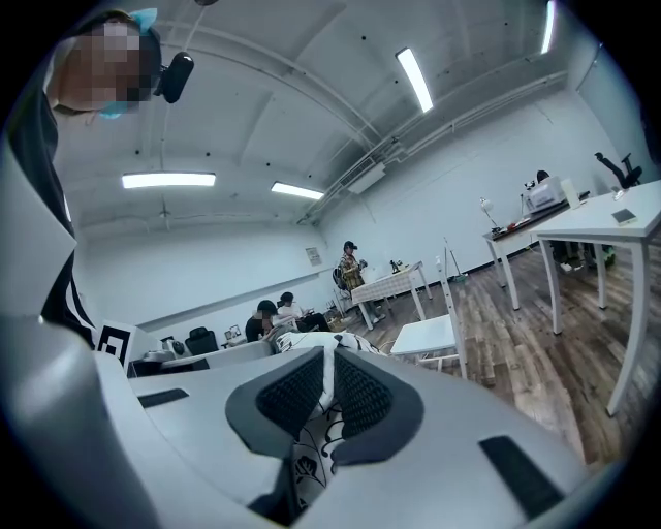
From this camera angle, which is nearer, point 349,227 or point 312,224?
point 349,227

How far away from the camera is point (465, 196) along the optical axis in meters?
2.457

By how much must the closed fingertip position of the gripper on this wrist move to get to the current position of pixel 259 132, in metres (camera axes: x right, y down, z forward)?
(-1.107, -2.169, 1.727)

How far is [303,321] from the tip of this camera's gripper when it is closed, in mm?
2837

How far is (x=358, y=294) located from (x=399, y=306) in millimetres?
1199

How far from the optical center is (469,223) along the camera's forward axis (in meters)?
2.529

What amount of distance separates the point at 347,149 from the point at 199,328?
453.0 cm

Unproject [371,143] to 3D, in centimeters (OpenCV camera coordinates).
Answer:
(84.8, -263.1, 268.5)

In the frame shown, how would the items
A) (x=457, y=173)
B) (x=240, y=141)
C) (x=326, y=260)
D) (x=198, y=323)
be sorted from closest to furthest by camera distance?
(x=240, y=141) < (x=198, y=323) < (x=457, y=173) < (x=326, y=260)

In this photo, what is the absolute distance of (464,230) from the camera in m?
2.631

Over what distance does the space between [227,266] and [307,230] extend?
2.584 meters

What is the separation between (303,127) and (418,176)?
2663 mm

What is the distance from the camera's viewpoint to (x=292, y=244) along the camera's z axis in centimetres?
409.5

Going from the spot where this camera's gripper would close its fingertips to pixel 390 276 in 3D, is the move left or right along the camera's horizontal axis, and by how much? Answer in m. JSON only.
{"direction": "right", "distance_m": 0.870}

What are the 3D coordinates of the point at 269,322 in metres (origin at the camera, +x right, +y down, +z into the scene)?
(-0.788, 0.700, 1.831)

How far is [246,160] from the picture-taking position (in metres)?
2.163

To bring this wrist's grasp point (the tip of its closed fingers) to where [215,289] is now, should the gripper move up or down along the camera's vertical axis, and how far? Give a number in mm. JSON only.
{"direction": "down", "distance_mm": 349}

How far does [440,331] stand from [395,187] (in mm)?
3603

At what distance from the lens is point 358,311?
162.72 inches

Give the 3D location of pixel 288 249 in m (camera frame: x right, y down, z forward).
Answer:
(-1.109, -0.481, 3.949)

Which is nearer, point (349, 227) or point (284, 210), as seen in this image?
point (284, 210)

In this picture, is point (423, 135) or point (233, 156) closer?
point (233, 156)

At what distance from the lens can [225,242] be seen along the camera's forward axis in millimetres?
2846

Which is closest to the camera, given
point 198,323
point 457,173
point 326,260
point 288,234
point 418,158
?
point 198,323

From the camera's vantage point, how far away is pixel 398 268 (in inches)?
94.77

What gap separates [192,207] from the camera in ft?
7.273

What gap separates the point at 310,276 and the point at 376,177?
120.61 inches
